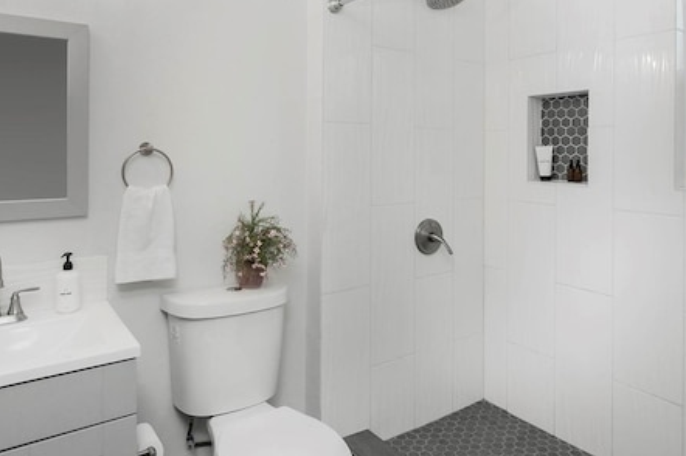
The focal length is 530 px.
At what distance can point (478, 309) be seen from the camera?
2.65 meters

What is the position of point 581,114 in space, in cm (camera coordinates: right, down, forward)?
(105, -50, 229)

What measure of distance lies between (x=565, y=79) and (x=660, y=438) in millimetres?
1461

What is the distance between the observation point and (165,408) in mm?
1932

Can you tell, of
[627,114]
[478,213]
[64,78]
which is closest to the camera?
[64,78]

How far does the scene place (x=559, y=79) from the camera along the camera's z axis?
2.24m

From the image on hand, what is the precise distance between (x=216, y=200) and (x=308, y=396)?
0.90 metres

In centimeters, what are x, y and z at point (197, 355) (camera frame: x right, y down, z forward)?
(-49, 43, 181)

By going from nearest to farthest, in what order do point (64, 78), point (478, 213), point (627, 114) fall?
point (64, 78) < point (627, 114) < point (478, 213)

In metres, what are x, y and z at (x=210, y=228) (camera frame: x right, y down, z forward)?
(-0.49, 0.00, 1.98)

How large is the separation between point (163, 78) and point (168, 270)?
26.3 inches

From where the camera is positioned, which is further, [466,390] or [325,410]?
[466,390]

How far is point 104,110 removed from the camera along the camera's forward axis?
5.73 feet

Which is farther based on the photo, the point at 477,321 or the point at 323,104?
the point at 477,321

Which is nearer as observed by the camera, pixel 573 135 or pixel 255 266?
pixel 255 266

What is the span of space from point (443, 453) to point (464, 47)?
1.82 meters

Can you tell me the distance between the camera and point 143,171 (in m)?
1.83

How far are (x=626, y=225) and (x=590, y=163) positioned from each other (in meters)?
0.29

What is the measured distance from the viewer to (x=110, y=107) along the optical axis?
1.76 m

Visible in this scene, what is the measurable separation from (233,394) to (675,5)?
2092mm

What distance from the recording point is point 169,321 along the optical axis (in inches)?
73.4

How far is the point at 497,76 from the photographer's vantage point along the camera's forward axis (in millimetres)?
2511

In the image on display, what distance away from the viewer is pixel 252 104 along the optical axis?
6.63 ft
